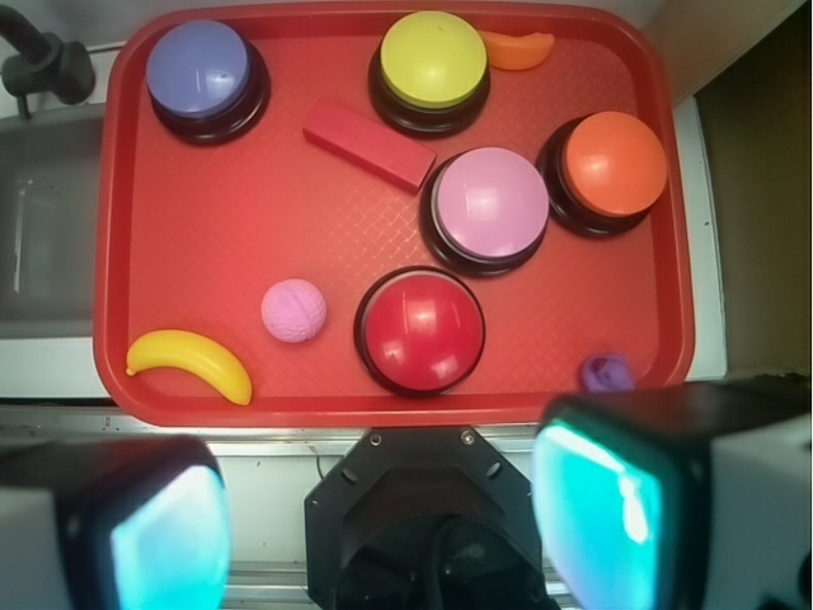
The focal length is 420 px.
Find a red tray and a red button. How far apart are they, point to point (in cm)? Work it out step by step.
Red tray: pixel (203, 240), depth ≈ 28.2 cm
Red button: pixel (419, 329), depth ≈ 24.5 cm
Offset across the image ≈ 15.5 cm
Depth offset = 28.2 - 24.5 = 3.7 cm
Total distance = √(offset across the image² + depth offset²) = √(15.5² + 3.7²) = 15.9 cm
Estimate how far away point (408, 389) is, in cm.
26.3
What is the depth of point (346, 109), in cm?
27.8
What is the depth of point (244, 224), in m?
0.28
